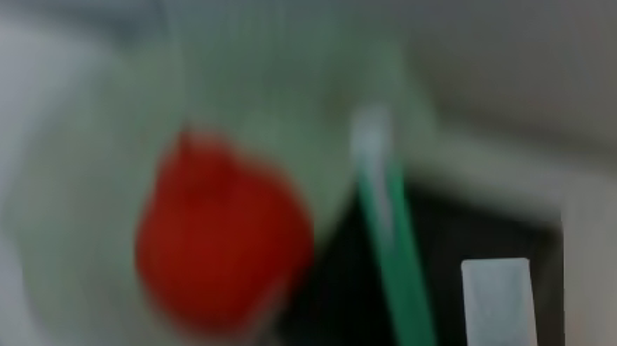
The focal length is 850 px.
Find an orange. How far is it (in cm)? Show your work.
Location: (220, 237)
Edges: (174, 324), (262, 164)
Size in pixels = √((262 - 174)² + (324 - 164)²) = 183 px
Actual size ≈ 8.1 cm
Depth = focal length · actual size / size in pixels = 850 · 8.1 / 183 = 37.6 cm
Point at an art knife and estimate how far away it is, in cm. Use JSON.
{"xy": [401, 275], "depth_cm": 30.0}
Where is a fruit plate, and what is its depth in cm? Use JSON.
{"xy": [69, 180], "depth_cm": 44.3}
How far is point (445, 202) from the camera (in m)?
0.292
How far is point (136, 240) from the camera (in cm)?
40.1
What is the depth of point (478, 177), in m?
0.440
